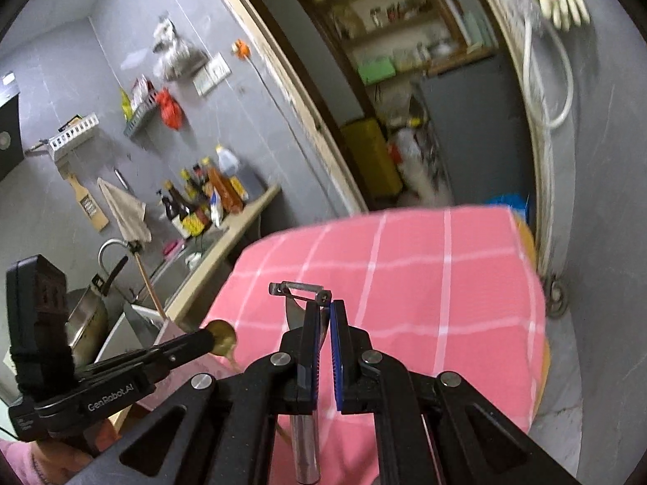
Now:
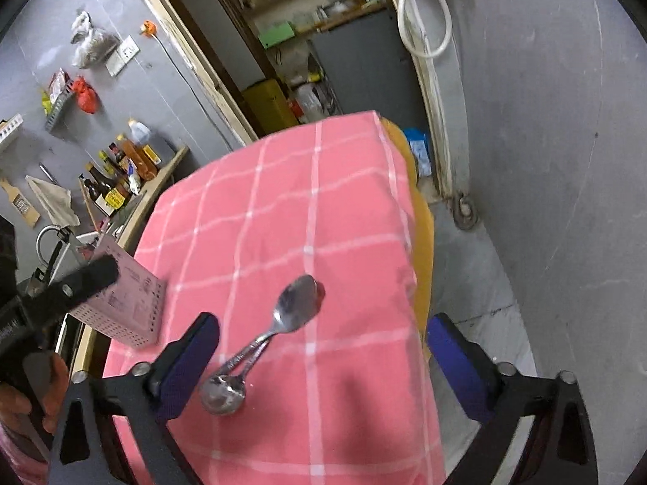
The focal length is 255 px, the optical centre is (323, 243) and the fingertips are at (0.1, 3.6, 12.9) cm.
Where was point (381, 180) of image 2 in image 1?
[523, 335]
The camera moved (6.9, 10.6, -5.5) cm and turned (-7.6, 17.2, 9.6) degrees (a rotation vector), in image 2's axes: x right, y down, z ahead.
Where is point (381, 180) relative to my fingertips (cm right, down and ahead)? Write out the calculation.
In image 1: (523, 335)
Lens distortion: too large to triangulate
Depth by eye ≈ 29.0 cm
Right of the camera ≈ 6.9 cm
Down from the camera ≈ -7.5 cm
Offset = (right, down, depth) − fingertips = (6.9, -7.5, 29.0) − (0.1, 3.6, 12.9) = (6.8, -11.1, 16.1) cm
If I closed now, would that point be between the fingertips? no
